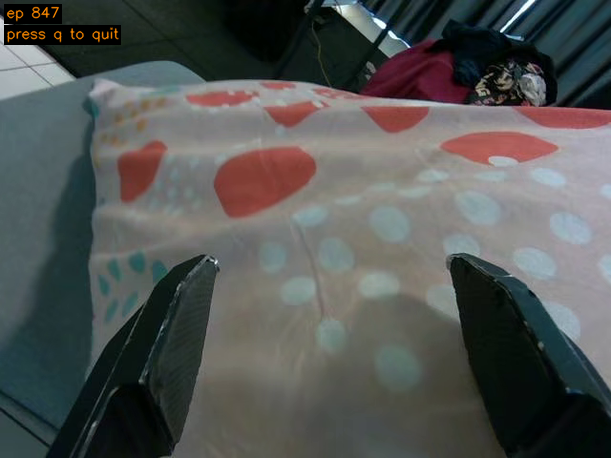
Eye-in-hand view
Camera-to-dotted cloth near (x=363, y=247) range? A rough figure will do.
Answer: About 13 centimetres.
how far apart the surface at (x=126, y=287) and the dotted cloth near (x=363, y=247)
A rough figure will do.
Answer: About 11 centimetres.
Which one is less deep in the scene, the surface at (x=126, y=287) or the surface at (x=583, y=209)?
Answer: The surface at (x=583, y=209).
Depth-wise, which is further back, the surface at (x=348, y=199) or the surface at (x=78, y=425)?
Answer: The surface at (x=348, y=199).
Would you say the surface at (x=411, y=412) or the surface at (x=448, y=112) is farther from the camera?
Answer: The surface at (x=448, y=112).
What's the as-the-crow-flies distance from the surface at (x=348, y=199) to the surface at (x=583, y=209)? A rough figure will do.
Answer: About 8 centimetres.
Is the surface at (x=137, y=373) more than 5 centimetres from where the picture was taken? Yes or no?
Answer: Yes.
